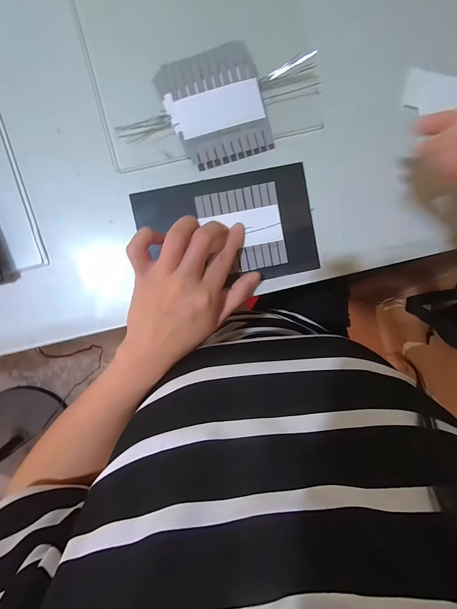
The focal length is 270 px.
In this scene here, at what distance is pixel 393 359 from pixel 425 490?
44.6 centimetres

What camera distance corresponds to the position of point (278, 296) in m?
0.516

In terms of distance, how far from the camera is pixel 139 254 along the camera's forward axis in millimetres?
216

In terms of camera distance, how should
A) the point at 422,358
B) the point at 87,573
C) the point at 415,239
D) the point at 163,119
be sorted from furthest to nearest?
the point at 422,358 → the point at 415,239 → the point at 163,119 → the point at 87,573

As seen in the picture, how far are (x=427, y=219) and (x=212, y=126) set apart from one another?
0.230 meters

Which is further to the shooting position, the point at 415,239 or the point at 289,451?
the point at 415,239

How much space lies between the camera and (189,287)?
21.7cm

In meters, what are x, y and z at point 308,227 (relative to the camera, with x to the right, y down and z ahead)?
(0.081, -0.078, 0.268)

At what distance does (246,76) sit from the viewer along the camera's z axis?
24.2 centimetres

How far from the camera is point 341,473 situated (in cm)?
17.0

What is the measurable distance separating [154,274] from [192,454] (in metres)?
0.138

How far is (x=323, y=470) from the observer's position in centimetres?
17.2

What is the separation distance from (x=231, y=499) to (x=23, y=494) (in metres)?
0.210

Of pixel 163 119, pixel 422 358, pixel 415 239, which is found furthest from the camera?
pixel 422 358

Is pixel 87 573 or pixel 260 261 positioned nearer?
pixel 87 573

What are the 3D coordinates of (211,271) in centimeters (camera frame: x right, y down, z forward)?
(-1.5, -2.9, 22.9)

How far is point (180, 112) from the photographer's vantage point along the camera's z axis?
243 millimetres

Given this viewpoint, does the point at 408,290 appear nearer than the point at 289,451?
No

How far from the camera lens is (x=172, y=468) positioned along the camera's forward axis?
0.588 feet

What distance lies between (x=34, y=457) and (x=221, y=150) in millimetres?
360

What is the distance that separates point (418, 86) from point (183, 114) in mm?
232

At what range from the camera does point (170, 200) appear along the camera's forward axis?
0.258 meters

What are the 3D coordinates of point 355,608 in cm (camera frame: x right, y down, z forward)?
(5.9, 14.1, 12.3)
